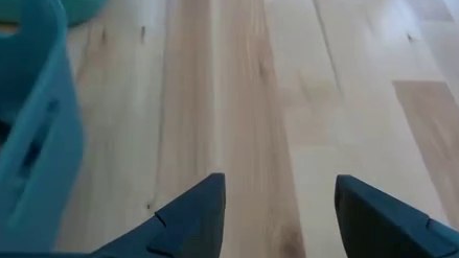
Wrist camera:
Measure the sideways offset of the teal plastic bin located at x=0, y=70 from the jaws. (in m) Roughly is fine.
Probably 0.15 meters to the left.
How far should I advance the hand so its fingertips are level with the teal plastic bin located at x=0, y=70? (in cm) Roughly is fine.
Still 8 centimeters.
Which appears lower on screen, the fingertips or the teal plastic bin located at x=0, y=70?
In the camera image, the fingertips appear lower than the teal plastic bin located at x=0, y=70.
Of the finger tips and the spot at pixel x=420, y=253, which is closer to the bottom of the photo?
The spot at pixel x=420, y=253 is closer to the bottom edge than the finger tips.
